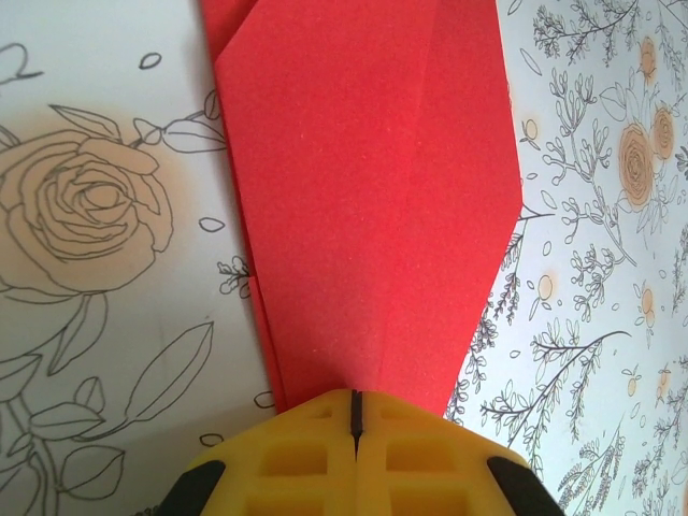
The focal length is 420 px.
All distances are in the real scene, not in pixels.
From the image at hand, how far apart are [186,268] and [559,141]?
0.14 meters

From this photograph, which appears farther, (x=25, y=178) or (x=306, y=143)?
(x=306, y=143)

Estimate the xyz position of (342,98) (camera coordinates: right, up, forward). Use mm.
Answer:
(-1, 35, 92)

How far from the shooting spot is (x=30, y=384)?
0.205 feet

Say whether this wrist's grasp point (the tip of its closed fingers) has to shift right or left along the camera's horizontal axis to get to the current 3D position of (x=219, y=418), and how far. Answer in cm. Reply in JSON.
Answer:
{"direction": "left", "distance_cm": 2.6}

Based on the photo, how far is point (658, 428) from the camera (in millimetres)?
210

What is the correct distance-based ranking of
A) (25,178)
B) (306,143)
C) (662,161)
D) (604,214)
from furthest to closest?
1. (662,161)
2. (604,214)
3. (306,143)
4. (25,178)

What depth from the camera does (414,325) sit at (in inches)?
4.24

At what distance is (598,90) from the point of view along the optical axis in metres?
0.17

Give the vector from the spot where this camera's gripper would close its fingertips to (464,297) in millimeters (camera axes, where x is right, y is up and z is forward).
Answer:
(32, 23, 26)

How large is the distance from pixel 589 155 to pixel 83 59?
172 mm

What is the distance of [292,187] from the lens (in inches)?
3.38

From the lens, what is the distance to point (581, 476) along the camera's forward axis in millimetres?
163

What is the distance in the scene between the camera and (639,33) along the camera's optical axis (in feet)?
0.64

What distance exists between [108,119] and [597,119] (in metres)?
0.18

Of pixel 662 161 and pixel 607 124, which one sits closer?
pixel 607 124

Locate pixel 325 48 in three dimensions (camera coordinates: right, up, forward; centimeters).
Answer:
(-0.5, 4.5, 9.0)

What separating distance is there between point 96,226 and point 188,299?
1.9cm

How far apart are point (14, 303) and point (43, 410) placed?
0.67 inches

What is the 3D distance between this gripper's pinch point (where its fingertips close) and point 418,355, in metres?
0.02

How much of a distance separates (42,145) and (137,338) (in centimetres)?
3.4

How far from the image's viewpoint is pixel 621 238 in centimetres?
18.5

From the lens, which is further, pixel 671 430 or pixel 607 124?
pixel 671 430

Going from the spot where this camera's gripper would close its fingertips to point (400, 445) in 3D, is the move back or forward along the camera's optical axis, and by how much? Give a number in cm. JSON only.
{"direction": "back", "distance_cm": 2.4}

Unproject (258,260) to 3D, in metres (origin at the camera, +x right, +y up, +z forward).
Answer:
(-0.018, 0.000, 0.083)

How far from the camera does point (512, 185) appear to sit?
0.13 m

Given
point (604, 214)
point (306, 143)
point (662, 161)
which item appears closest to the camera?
point (306, 143)
